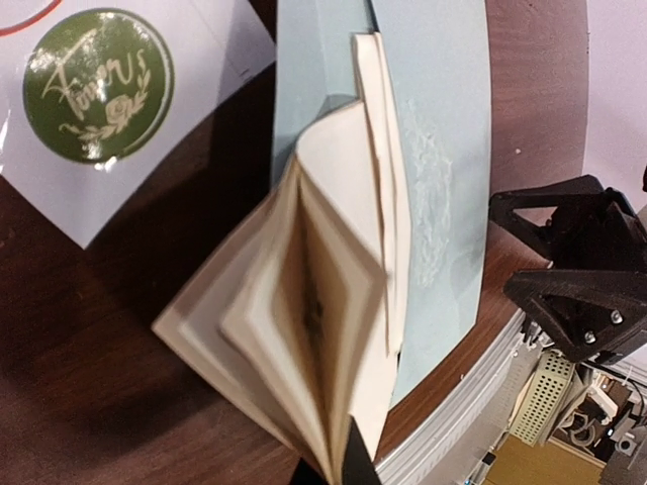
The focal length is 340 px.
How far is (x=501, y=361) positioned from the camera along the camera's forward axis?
0.34 metres

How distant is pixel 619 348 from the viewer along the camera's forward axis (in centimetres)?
13.9

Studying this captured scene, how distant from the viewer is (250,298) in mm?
68

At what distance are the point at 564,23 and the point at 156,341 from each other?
0.42 meters

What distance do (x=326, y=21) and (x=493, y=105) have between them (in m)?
0.12

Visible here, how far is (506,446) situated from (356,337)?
291.2 cm

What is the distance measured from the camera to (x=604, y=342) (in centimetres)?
13.7

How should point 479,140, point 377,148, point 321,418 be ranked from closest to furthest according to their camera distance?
1. point 321,418
2. point 377,148
3. point 479,140

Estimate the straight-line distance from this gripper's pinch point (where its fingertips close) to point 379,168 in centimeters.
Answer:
8.3

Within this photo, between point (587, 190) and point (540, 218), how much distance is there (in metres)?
0.11

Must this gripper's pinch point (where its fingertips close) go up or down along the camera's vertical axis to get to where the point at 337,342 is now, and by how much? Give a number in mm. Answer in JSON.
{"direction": "up", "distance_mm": 33}

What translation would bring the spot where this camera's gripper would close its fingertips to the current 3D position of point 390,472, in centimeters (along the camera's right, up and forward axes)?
(4.5, -12.0, 13.4)

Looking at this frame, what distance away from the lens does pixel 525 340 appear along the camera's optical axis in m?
0.38

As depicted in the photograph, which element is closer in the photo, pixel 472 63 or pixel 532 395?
pixel 472 63

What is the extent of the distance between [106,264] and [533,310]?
17.8 centimetres

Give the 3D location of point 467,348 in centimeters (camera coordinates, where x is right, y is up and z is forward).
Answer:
(10.6, -7.4, 24.5)

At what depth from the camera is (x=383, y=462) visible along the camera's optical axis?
211 millimetres

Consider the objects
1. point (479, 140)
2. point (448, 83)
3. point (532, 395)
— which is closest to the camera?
point (448, 83)

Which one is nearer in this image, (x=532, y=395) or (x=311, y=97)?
(x=311, y=97)

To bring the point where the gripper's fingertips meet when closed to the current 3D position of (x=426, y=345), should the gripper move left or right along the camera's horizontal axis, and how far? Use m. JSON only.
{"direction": "right", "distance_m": 0.052}

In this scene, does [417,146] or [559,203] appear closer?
[417,146]

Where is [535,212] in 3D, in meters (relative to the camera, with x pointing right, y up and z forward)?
(0.174, 0.034, 0.255)

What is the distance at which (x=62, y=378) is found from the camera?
0.06m

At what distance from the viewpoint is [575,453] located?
1931mm

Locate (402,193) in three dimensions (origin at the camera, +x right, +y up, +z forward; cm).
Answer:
(2.5, 2.1, 12.0)

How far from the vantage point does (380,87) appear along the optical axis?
0.328ft
